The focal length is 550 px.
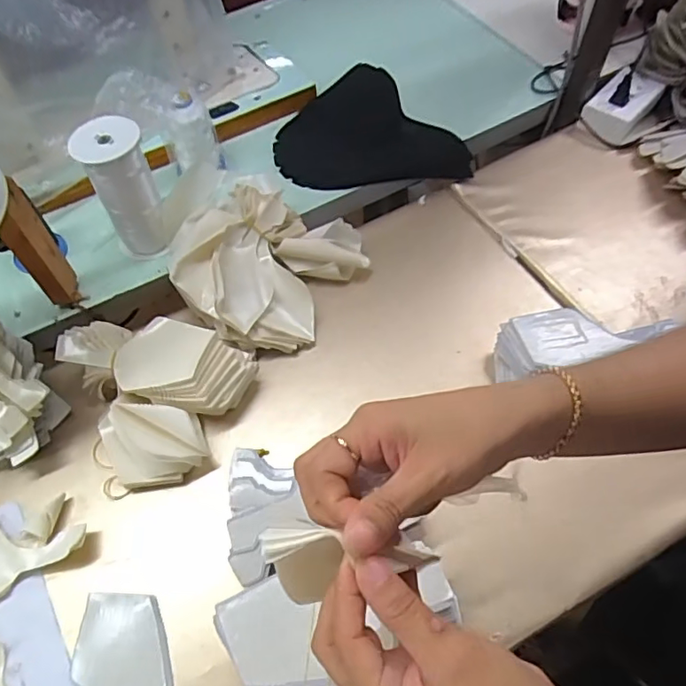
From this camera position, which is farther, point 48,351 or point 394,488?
point 48,351

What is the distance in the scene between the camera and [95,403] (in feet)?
2.069

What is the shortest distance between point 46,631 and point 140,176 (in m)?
0.502

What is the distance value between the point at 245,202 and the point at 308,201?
112 mm

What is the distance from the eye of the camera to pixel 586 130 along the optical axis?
0.865m

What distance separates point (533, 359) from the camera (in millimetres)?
611

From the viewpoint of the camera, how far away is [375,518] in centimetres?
25.5

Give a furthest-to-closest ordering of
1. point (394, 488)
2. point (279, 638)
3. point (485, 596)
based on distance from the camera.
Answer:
point (485, 596) > point (279, 638) > point (394, 488)

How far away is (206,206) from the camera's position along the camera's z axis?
694mm

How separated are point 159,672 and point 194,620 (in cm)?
5.2

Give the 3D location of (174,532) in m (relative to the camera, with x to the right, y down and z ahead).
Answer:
(-0.179, 0.201, 0.559)

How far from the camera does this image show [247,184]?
2.284 ft

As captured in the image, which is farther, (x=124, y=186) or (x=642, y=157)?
(x=642, y=157)

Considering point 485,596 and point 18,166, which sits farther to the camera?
point 18,166

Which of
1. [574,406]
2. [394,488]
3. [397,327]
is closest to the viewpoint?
[394,488]

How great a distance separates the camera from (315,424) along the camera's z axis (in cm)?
61.7

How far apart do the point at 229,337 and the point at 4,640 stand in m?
0.383

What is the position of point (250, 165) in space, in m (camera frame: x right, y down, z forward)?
(-0.135, -0.253, 0.809)

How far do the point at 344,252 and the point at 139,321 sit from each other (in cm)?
27.9

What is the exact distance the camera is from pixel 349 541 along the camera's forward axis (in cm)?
25.0

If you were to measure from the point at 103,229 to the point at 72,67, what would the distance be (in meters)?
0.199

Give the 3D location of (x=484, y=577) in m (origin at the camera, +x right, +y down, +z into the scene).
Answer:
(0.138, 0.230, 0.529)

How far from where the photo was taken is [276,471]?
0.585m
